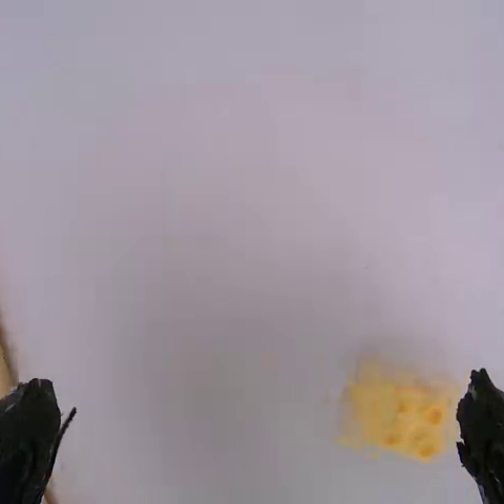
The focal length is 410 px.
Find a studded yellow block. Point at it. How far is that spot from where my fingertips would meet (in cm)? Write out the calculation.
Where the fingertips would meet: at (256, 404), depth ≈ 9.5 cm
Studded yellow block: at (400, 413), depth ≈ 19.8 cm
Ahead = object depth − fingertip depth = 19.8 − 9.5 = 10.3 cm
Right of the fingertips ≈ 7.0 cm
Down from the fingertips ≈ 4.2 cm
Total distance = √(ahead² + right² + down²) = √(10.3² + 7.0² + 4.2²) = 13.1 cm
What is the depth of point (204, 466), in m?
0.24
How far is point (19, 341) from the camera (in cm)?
27.4
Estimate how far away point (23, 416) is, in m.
0.08
